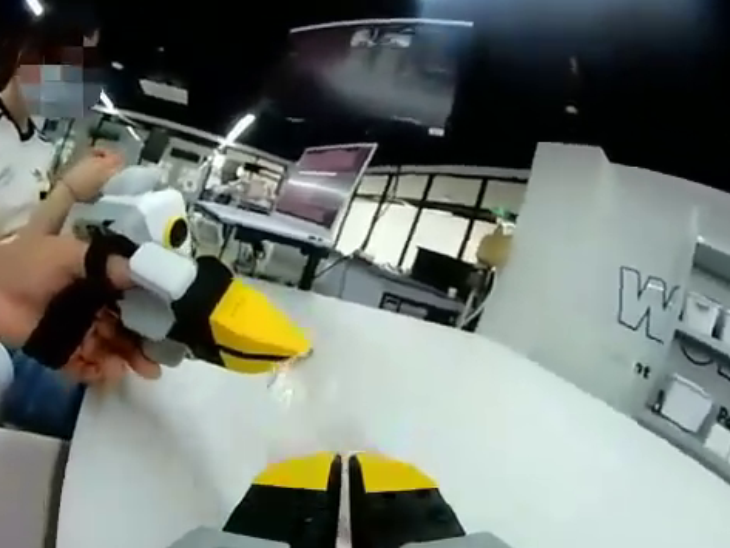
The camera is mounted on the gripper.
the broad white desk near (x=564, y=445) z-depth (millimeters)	362
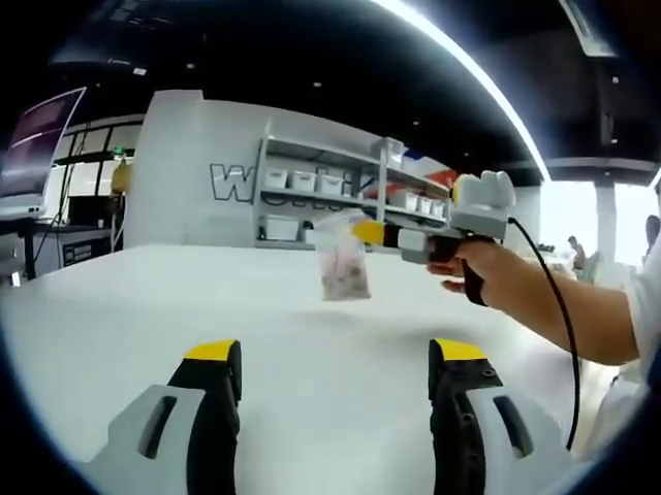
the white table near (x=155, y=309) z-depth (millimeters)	208
